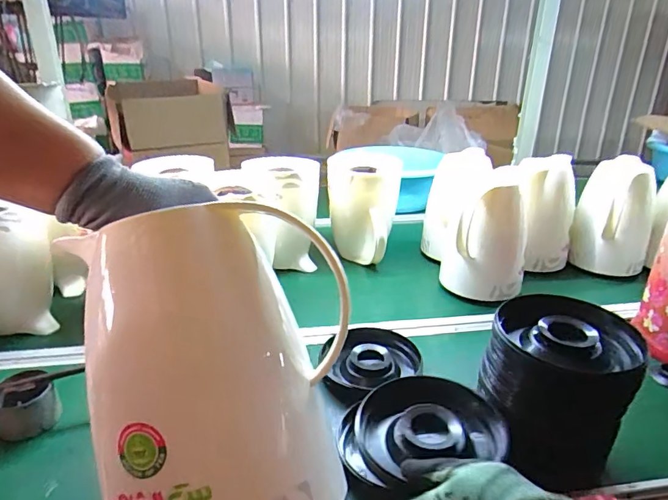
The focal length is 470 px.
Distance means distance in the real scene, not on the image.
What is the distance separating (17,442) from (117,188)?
0.446m

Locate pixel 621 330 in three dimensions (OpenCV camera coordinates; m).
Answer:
(0.327, 0.091, 0.536)

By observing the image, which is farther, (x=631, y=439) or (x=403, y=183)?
(x=403, y=183)

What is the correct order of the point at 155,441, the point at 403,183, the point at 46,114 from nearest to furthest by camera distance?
the point at 155,441 → the point at 46,114 → the point at 403,183

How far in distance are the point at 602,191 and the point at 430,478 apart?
864mm

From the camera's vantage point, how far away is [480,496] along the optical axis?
387mm

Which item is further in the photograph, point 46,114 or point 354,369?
point 354,369

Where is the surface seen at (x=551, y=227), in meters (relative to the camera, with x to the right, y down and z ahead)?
(0.469, -0.048, 1.021)

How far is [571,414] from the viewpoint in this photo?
0.538 meters

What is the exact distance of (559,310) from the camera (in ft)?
1.850

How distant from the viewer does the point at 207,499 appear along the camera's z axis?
0.268 m

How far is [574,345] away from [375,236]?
57.1 cm

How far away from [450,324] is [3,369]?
0.737 m

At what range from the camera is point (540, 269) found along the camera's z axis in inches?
41.23

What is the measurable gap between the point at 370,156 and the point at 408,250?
0.255 metres

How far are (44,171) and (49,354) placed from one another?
21.78 inches

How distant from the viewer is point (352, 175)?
38.88 inches

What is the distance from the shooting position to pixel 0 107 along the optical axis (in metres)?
0.306

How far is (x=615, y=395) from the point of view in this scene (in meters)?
0.514

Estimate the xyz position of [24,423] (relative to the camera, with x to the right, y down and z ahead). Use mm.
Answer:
(-387, 217, 589)

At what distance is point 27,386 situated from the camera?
60.5cm

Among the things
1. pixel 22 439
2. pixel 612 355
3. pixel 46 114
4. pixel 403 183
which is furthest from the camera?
pixel 403 183

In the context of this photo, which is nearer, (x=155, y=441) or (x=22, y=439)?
(x=155, y=441)
